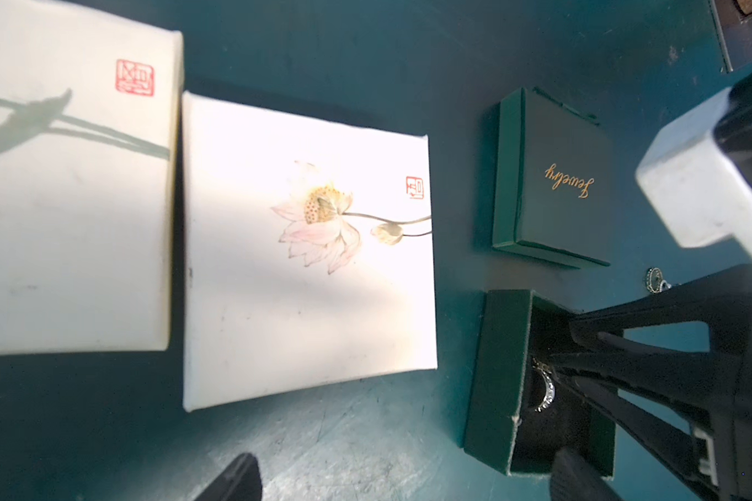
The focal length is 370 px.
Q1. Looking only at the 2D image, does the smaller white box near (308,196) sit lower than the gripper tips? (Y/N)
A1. N.

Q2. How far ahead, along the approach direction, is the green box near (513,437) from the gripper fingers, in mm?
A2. 50 millimetres.

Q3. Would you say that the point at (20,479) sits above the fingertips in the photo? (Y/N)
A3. N.

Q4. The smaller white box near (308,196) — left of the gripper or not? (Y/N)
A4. Y.

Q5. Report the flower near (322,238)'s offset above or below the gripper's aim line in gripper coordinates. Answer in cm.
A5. Shift 3.2 centimetres up.

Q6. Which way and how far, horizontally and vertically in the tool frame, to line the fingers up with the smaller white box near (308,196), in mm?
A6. You'd move 33 millimetres left and 44 millimetres up.

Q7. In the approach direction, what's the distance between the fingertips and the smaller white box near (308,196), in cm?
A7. Looks like 5.6 centimetres.

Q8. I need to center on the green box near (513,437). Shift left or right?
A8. Easy: right.

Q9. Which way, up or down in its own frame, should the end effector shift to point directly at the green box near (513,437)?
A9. Go down.

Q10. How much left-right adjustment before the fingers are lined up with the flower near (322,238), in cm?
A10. 2.9 centimetres left, roughly.

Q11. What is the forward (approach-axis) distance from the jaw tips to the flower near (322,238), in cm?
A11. Around 5.1 centimetres to go.

